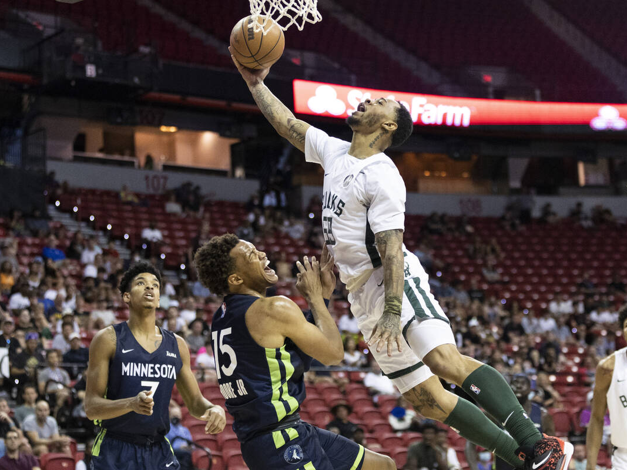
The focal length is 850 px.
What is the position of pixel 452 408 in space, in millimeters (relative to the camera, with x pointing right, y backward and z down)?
(691, -4227, 859)

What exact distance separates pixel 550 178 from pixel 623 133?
3.64 metres

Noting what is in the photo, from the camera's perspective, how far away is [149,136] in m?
24.3

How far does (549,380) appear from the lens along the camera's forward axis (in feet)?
39.1

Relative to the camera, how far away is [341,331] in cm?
1384

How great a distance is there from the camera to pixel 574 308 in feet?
60.6

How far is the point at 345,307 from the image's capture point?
15547mm

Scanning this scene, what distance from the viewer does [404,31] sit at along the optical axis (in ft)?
84.6

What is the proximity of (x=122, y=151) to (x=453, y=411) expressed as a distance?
67.6 feet

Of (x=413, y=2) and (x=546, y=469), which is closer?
(x=546, y=469)

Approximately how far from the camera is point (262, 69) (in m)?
5.04

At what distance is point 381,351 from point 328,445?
22.5 inches

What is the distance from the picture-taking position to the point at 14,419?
8.74 m

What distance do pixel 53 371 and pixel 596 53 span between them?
2187 centimetres

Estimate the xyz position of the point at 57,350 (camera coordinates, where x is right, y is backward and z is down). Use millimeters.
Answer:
(-3039, -10209, 1373)

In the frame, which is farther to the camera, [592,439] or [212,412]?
[592,439]

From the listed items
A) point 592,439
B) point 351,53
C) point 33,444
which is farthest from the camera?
point 351,53

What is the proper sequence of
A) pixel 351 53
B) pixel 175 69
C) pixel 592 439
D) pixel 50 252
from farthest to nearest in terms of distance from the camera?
pixel 351 53 > pixel 175 69 > pixel 50 252 > pixel 592 439

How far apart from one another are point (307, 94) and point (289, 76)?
0.71 meters

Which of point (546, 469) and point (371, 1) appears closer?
point (546, 469)

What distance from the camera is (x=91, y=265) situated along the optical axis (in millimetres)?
14157

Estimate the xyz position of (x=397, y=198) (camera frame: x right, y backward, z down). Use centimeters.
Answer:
(43, -434, -19)

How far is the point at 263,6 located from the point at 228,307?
1.92 meters
